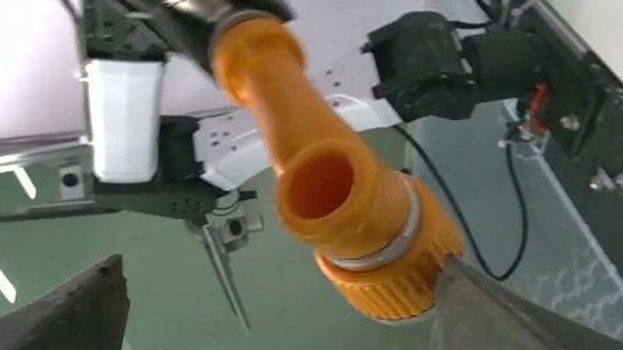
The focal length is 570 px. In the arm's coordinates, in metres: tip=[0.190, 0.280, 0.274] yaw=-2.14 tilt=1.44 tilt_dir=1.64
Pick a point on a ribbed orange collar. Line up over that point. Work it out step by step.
Ribbed orange collar: at (392, 272)
Going straight down, the gripper lands: right of the image
Gap right in the image ~ 0.004 m
Gap up in the image ~ 0.029 m
Image right, in the arm's axes = (cos(yaw), sin(yaw)) = (cos(-2.14), sin(-2.14)) = (-0.539, -0.842)
Image up, in the arm's axes = (-sin(yaw), cos(yaw)) = (0.842, -0.539)
Move = gap right * image right + gap up * image up = 0.004 * (-0.539, -0.842) + 0.029 * (0.842, -0.539) = (0.022, -0.019) m
New position = tip + move = (0.190, 0.280) + (0.022, -0.019) = (0.212, 0.261) m
Length of the move = sqrt(0.022**2 + (-0.019)**2) = 0.029 m
Lined up to begin with (within 0.02 m)? 0.029 >= 0.02, so no
